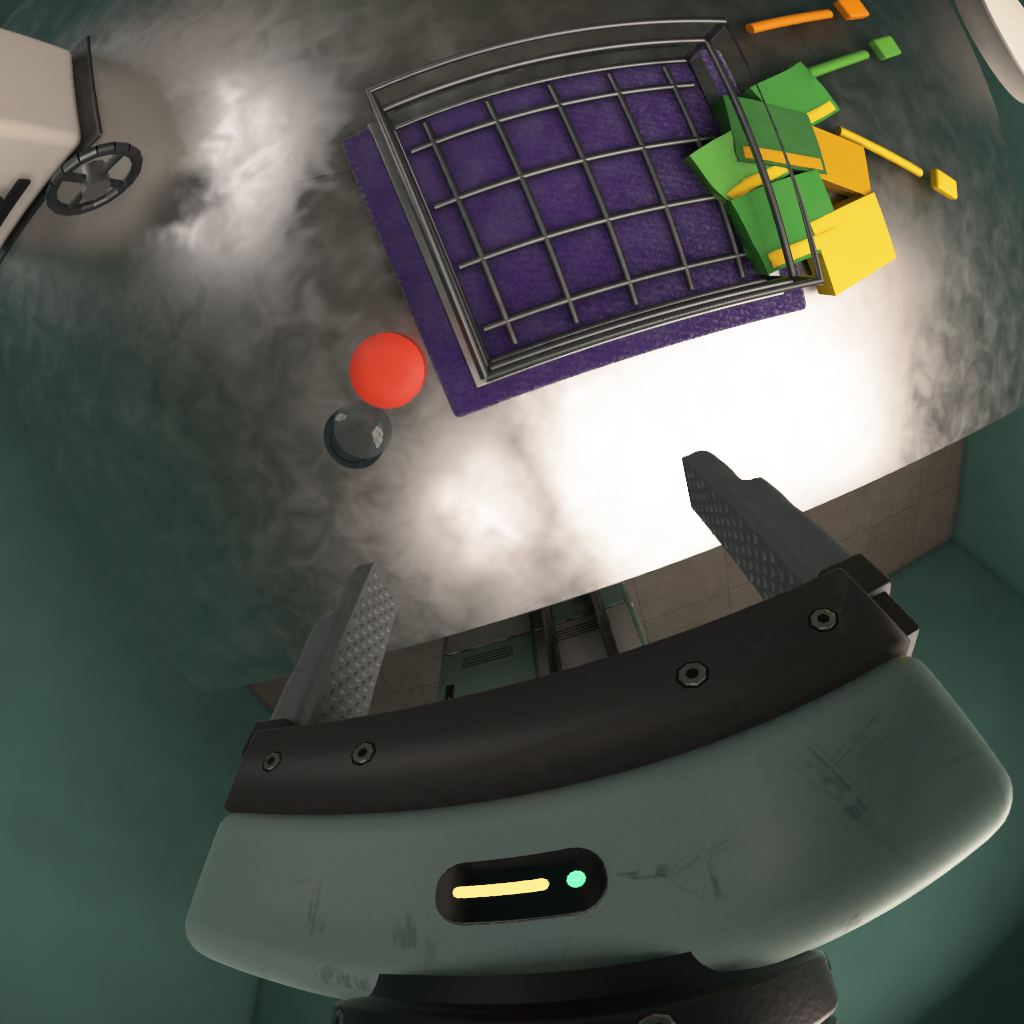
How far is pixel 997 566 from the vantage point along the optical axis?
1.38m

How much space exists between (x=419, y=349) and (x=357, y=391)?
2.68 inches

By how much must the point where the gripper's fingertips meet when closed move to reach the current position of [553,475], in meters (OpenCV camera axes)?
(0.046, -0.054, 0.414)

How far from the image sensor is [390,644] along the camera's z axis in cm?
68.3

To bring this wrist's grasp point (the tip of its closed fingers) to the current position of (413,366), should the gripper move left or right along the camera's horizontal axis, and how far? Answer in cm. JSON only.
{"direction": "left", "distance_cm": 9.3}

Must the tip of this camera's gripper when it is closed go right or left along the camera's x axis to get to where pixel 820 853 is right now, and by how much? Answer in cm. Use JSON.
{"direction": "right", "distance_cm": 2.3}

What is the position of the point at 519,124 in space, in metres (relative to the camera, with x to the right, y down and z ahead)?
(0.008, -0.420, 0.363)

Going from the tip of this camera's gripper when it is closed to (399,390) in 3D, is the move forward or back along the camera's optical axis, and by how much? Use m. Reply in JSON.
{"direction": "forward", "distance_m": 0.230}

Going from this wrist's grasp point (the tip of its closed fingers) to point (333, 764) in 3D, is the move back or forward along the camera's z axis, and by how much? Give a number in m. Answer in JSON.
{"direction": "back", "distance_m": 0.092}

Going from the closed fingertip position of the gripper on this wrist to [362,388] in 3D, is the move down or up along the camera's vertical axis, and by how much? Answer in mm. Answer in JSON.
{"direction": "up", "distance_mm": 119}

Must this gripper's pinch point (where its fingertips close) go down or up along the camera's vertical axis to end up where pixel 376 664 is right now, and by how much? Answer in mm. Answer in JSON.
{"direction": "down", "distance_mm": 40}

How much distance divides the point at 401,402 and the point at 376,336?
6.4 centimetres

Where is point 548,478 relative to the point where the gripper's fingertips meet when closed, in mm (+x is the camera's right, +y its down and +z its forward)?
(39, -50, 415)

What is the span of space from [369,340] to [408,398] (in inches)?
2.52

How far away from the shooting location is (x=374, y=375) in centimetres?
37.5

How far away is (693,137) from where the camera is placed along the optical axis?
359 millimetres

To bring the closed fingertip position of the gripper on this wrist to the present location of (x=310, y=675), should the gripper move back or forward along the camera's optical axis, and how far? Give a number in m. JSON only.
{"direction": "back", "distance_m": 0.047}

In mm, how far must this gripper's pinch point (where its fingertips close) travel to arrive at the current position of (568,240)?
412

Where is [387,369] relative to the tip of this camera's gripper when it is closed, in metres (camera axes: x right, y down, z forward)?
(-0.116, -0.133, 0.221)

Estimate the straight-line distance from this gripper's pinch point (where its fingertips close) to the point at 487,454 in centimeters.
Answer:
40.8
